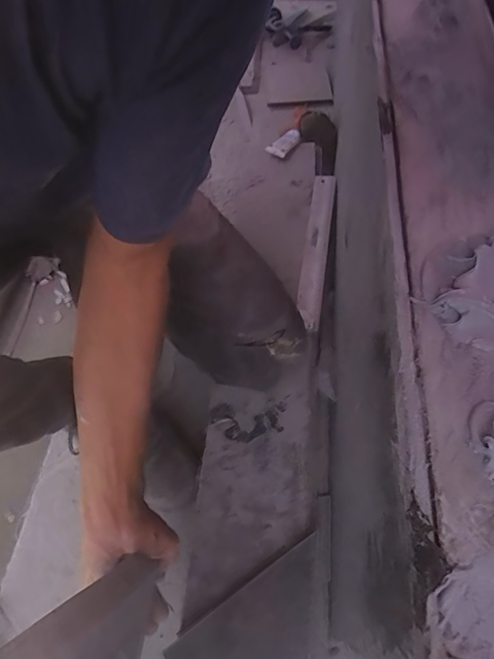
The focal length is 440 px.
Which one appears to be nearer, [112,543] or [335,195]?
[112,543]

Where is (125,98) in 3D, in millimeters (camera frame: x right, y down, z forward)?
(-65, -123, 232)

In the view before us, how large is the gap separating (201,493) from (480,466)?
1.300 feet

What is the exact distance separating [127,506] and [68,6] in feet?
1.313

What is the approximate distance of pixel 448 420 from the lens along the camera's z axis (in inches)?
10.95

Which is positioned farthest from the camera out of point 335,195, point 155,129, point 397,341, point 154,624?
point 335,195

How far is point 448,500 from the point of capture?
0.256 m

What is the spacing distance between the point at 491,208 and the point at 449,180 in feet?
0.177

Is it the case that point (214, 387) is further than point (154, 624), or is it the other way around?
point (214, 387)

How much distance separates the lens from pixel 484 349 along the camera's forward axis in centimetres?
30.1

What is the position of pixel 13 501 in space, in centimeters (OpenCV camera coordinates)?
(-75.8, 55.8, 142.0)

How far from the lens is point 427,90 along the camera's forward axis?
0.474 metres

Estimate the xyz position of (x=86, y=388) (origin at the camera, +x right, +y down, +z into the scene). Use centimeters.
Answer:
(-14.9, 5.4, 40.4)

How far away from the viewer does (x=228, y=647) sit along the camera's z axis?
45.9cm

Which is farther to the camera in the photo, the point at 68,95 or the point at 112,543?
the point at 112,543

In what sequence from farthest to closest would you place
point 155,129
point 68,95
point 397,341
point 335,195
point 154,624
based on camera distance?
1. point 335,195
2. point 154,624
3. point 397,341
4. point 155,129
5. point 68,95

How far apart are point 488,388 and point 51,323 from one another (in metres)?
1.788

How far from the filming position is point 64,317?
1.827m

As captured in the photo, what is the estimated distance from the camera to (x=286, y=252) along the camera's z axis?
2.618 feet

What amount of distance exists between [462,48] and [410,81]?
0.288 ft

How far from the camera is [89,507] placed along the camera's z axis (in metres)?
0.421

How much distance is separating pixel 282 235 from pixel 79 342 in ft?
1.676

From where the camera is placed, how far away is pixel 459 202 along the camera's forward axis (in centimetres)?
38.4
